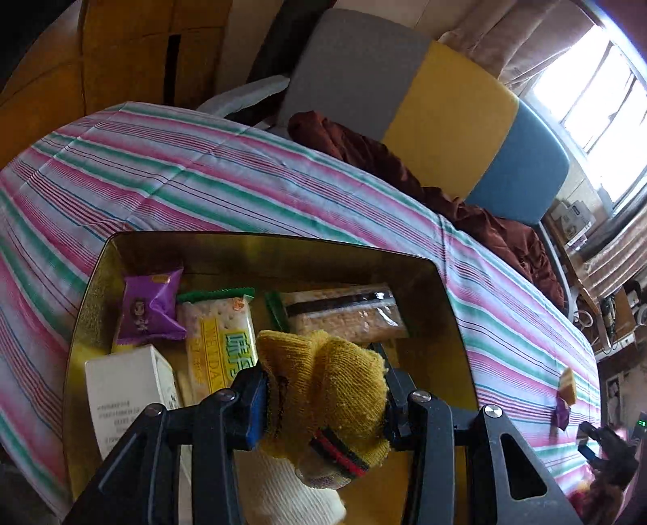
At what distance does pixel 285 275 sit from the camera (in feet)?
0.68

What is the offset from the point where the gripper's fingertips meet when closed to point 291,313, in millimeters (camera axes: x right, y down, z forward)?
(-22, -12, 50)

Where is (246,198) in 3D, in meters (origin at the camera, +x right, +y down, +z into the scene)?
(-0.082, -0.092, 0.253)

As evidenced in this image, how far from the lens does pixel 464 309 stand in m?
0.27

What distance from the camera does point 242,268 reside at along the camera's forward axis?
0.19 m

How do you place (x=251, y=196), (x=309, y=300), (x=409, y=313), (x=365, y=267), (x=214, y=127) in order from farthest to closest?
1. (x=214, y=127)
2. (x=251, y=196)
3. (x=409, y=313)
4. (x=365, y=267)
5. (x=309, y=300)

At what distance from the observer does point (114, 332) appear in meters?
0.14

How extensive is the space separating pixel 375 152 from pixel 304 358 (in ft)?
1.46

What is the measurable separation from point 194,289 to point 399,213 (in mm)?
271

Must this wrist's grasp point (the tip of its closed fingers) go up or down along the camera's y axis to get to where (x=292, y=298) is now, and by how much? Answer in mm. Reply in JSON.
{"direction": "up", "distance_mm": 22}

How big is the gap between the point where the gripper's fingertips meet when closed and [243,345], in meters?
0.06

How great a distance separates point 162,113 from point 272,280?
16.51 inches

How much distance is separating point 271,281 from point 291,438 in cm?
14.2

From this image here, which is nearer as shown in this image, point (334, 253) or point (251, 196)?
point (334, 253)

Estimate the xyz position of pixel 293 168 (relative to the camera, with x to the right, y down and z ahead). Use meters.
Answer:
(-0.037, -0.152, 0.304)

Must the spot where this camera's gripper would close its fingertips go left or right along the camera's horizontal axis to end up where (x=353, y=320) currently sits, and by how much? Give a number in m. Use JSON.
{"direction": "right", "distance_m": 0.024}

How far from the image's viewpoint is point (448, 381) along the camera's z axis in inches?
6.95

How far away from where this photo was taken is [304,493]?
0.11 metres

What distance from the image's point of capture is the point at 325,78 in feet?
2.01

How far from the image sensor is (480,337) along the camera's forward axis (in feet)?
0.83

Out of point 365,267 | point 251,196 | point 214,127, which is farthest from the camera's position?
point 214,127

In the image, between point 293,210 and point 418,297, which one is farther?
point 293,210

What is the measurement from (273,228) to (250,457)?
8.00 inches

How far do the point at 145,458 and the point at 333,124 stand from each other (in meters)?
0.51

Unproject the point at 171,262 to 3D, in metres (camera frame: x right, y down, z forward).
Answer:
(-0.118, -0.016, 0.169)

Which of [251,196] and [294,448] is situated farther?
[251,196]

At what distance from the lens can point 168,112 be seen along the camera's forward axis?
0.32 m
